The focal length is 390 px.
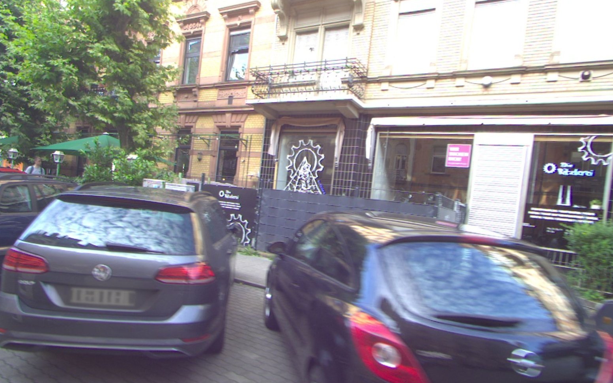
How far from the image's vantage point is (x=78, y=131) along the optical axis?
64.7 ft

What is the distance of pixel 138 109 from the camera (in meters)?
12.8

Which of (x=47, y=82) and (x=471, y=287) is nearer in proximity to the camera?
(x=471, y=287)

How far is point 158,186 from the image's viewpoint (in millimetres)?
10407

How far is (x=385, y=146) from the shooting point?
40.4 ft

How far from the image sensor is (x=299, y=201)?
28.4 ft

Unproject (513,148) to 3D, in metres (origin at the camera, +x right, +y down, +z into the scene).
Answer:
(5.23, -1.03, 10.06)

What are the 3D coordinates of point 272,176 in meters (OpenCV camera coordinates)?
(-1.16, -0.48, 13.39)

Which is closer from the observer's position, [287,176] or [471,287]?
[471,287]

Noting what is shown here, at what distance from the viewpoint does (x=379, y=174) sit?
39.6 feet

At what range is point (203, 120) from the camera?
50.6 ft

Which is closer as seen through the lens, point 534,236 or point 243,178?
point 534,236

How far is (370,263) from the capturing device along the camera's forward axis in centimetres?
206

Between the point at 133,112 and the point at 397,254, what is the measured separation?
41.4ft

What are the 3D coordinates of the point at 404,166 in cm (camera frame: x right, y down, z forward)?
(401, -97, 1612)

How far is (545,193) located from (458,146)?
5.35 meters

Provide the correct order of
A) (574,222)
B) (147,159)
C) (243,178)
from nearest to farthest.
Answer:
(574,222) → (147,159) → (243,178)

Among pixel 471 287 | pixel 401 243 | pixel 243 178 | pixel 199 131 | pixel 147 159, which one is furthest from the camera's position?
pixel 199 131

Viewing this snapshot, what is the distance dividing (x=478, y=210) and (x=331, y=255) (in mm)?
8607

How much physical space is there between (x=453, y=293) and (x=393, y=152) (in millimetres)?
10426

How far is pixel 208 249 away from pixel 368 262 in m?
1.47

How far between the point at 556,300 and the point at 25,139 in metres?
18.3

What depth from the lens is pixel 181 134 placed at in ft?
52.9
